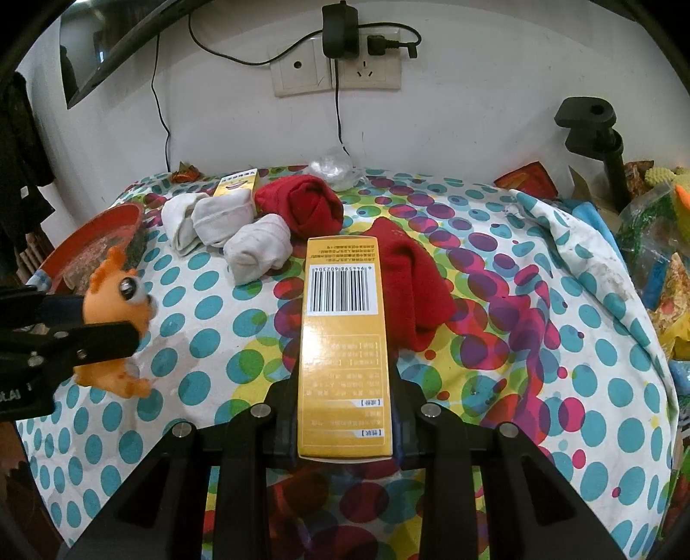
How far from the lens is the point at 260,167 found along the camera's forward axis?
0.384 metres

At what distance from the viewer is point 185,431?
63 millimetres

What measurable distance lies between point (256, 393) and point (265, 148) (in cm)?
36.5

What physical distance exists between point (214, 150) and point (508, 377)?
503mm

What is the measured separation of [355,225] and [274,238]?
3.26 inches

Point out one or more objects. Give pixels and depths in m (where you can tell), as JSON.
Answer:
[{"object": "long yellow box", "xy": [343, 345], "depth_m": 0.088}, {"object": "black clamp stand", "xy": [604, 142]}]

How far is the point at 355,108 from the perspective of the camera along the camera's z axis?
0.282 meters

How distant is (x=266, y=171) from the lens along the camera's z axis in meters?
0.365

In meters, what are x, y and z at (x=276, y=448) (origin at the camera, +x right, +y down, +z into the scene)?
(-0.020, 0.046, 0.066)

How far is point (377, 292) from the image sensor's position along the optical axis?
0.096 m

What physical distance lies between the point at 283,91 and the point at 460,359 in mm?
375

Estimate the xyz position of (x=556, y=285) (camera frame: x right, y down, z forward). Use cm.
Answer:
(17.8, -0.6, 17.1)

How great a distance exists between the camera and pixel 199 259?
0.230 metres

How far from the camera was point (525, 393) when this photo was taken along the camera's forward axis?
0.358 ft

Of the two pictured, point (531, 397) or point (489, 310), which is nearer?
point (531, 397)

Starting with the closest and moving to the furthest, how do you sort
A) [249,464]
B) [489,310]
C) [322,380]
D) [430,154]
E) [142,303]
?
[249,464]
[322,380]
[142,303]
[489,310]
[430,154]

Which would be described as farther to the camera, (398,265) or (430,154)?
(430,154)

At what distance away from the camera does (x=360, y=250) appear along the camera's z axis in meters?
0.106
